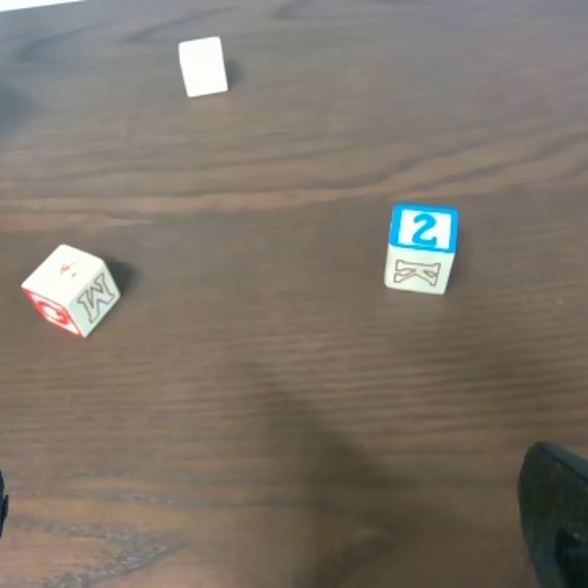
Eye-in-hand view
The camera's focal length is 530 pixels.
- to get to the plain pale cube at pixel (201, 59), which way does the gripper go and how far on each axis
Answer in millimetres. Answer in JSON. Count left and down and forward as positive.
- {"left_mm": 40, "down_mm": -65, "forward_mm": 350}
